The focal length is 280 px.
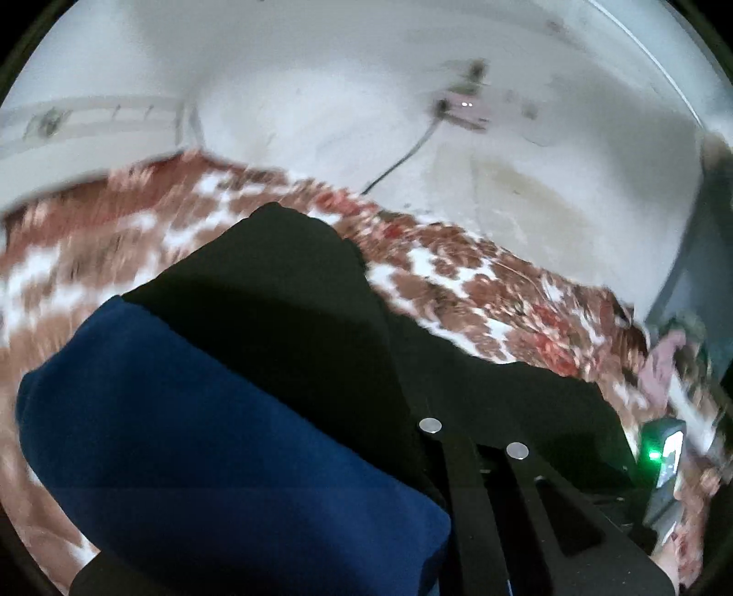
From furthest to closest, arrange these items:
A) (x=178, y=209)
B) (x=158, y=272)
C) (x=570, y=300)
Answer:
(x=570, y=300), (x=178, y=209), (x=158, y=272)

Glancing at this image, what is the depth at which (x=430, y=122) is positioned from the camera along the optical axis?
71.0 cm

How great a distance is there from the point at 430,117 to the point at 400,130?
0.105 metres

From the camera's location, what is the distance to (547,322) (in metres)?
0.660

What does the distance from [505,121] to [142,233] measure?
972 millimetres

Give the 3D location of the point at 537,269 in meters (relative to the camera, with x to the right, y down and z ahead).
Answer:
(0.533, -0.105, 0.793)

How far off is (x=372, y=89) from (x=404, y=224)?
44.8 cm

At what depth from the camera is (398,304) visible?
0.467m

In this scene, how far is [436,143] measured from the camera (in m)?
0.739

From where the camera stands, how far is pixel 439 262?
696mm

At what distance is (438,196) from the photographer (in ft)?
2.675

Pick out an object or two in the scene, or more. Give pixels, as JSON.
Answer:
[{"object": "black garment", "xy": [293, 293]}]

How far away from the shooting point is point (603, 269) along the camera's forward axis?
0.812 meters

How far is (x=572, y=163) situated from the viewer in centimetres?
68.0

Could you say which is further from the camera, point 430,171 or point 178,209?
point 430,171

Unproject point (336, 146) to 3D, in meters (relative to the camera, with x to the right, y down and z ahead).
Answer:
(-0.111, -0.485, 0.781)

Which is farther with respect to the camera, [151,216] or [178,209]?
[178,209]

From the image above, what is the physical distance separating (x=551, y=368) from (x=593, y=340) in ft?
1.204
